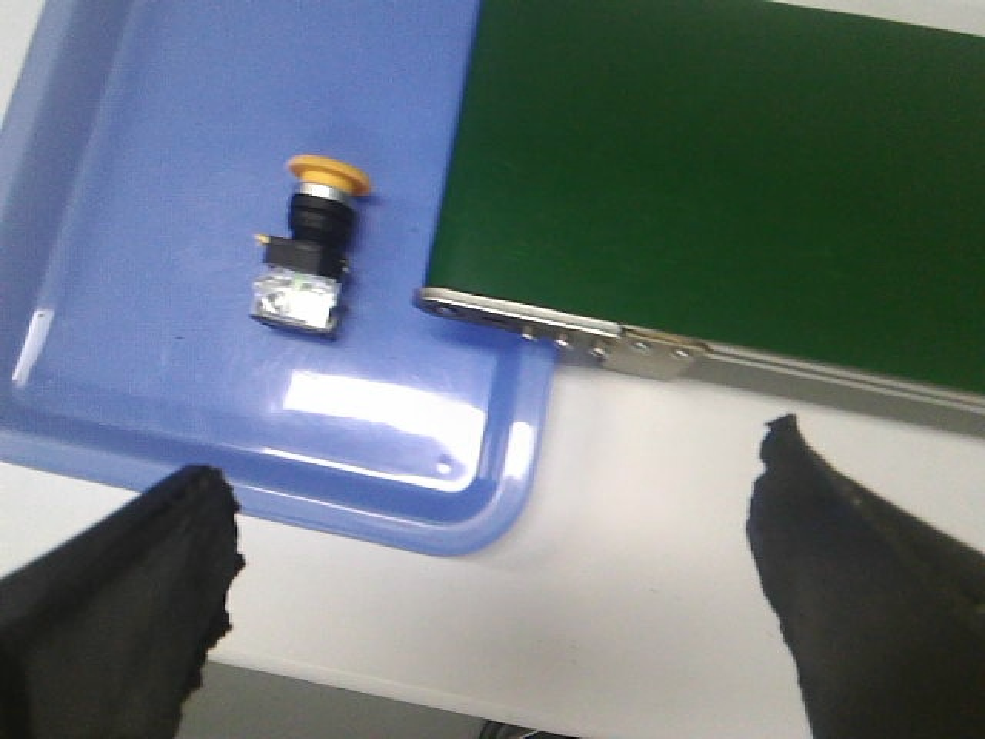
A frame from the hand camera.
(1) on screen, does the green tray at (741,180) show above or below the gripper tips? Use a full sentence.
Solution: The green tray at (741,180) appears above the gripper tips in the image.
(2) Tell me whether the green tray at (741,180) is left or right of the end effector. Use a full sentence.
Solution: Horizontally, the green tray at (741,180) is offset from the gripper to the right.
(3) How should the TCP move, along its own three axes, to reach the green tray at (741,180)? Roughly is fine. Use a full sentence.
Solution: Using the gripper's own axes, the move from the fingertips to the green tray at (741,180) is 4 in to the right, 1 in up and 8 in forward.
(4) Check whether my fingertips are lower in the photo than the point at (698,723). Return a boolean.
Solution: False.
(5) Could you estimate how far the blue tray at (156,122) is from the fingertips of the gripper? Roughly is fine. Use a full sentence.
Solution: The gap between the jaw tips and the blue tray at (156,122) is about 13 in.
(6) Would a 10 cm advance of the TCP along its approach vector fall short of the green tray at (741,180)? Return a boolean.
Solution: True
